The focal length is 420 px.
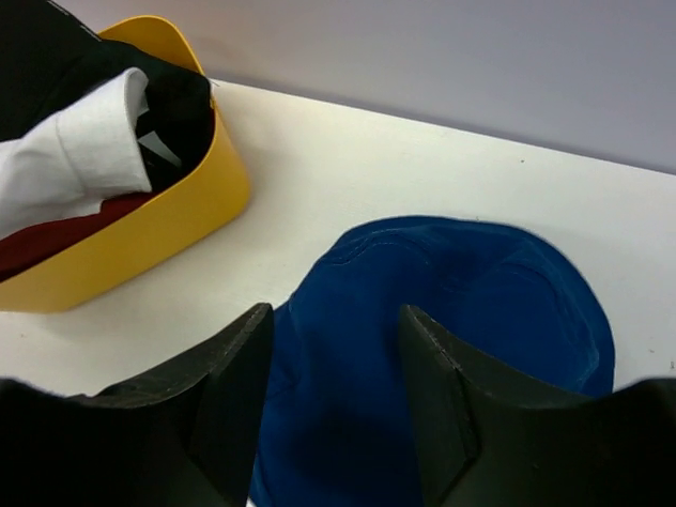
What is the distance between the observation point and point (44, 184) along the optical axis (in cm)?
30.9

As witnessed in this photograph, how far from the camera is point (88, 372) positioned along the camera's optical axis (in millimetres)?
431

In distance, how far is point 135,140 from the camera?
0.953 ft

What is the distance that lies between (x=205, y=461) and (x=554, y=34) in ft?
1.145

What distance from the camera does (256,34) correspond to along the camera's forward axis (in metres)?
0.424

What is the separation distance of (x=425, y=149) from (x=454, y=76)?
8.0cm

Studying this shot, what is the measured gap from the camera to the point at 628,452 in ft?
0.115

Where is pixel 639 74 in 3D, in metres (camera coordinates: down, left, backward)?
(-0.132, -0.221, -0.307)

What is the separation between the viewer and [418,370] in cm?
10.8

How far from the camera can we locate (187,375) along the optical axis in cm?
8.2

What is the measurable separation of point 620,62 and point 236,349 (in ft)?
1.134

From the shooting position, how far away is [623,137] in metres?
0.370

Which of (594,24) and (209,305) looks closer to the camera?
(594,24)

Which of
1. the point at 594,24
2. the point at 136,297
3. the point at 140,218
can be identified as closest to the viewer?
the point at 594,24

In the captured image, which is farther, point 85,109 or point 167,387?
point 85,109

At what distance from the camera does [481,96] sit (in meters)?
0.389

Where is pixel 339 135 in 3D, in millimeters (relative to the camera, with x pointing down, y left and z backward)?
(-129, -2, -461)

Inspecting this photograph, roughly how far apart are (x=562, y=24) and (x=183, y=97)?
28.8 centimetres

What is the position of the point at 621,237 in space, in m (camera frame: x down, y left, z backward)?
(-0.014, -0.256, -0.376)

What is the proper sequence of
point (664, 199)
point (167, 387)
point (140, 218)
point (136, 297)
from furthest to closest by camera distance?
point (136, 297)
point (664, 199)
point (140, 218)
point (167, 387)

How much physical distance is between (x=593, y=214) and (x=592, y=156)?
0.063 m

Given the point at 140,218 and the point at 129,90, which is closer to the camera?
the point at 129,90

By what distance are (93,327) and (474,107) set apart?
1.486 feet
